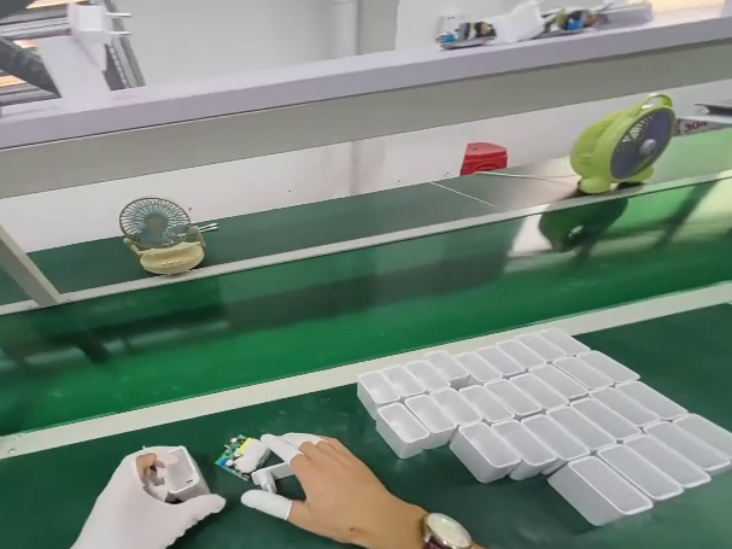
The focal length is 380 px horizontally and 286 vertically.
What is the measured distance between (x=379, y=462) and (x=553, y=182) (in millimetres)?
1420

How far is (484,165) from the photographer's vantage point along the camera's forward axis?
258.5 cm

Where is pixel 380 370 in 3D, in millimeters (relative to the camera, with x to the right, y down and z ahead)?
(18, 167, 501)

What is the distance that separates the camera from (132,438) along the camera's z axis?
1.369 ft

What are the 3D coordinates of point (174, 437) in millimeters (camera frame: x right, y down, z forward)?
(-245, 282, 422)

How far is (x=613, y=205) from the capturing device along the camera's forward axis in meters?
1.374

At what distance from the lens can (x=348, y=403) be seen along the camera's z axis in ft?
1.620

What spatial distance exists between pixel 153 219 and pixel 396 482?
76.7cm

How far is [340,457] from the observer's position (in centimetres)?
37.0

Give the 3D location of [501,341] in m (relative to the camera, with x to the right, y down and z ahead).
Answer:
(0.178, 0.125, 0.575)

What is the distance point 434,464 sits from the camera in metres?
0.435

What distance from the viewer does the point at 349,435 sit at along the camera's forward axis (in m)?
0.450

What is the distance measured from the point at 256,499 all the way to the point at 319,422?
15.5 centimetres

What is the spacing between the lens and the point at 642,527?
1.320 ft

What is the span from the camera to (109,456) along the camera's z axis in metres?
0.382
